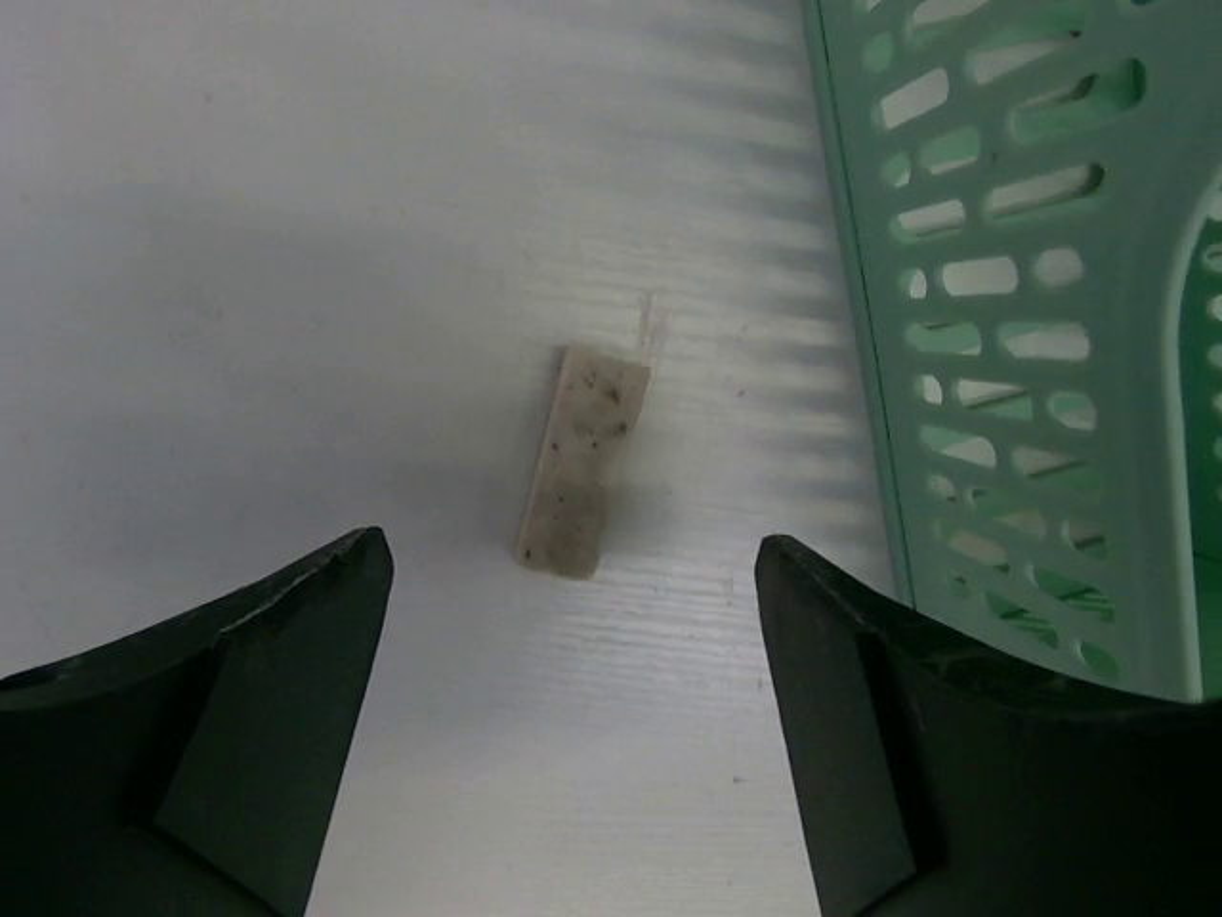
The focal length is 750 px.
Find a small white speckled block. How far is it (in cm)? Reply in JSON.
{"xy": [600, 390], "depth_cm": 17.6}
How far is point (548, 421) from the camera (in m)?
0.18
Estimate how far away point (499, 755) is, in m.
0.20
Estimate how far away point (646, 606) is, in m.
0.20
